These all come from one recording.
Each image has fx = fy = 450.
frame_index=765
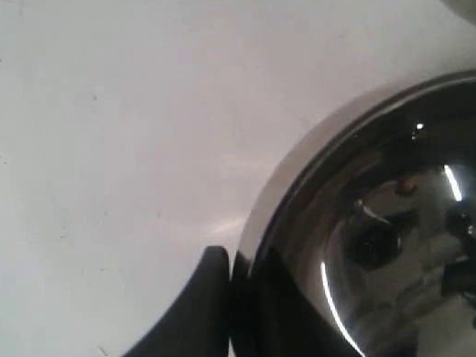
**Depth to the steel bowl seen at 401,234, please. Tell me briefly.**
Somewhere near 13.7 centimetres.

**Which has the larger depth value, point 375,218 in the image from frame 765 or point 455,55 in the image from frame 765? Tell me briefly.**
Looks like point 455,55 in the image from frame 765.

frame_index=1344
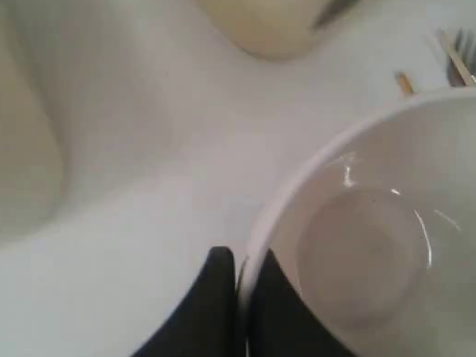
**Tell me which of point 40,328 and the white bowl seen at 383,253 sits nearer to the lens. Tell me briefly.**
the white bowl seen at 383,253

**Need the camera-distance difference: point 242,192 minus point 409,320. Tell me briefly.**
Around 16.2 centimetres, I think.

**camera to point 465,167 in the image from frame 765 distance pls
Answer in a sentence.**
Point 465,167 in the image from frame 765 sits about 13.9 centimetres away.

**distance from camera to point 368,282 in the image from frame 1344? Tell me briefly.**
Around 15.7 centimetres.

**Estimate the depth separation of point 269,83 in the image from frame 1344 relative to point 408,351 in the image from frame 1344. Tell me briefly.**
Close to 19.5 centimetres.

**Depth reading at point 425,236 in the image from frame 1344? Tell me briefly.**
Estimated at 15.9 centimetres.

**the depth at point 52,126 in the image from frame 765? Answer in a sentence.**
It's roughly 14.1 centimetres from the lens.

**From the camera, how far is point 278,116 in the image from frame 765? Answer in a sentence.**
Point 278,116 in the image from frame 765 sits about 15.5 centimetres away.

